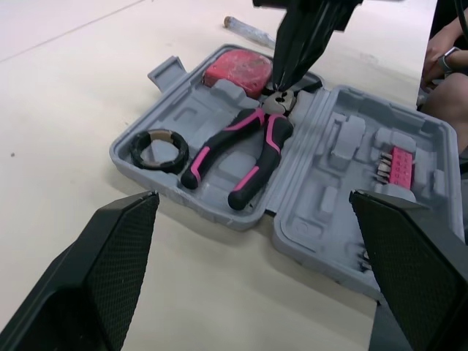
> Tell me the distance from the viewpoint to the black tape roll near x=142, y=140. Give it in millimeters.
220 millimeters
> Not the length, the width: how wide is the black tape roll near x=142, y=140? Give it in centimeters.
4 centimeters
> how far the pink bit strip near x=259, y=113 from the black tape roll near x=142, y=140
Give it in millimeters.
100 millimeters
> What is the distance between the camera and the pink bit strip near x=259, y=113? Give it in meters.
0.25 meters
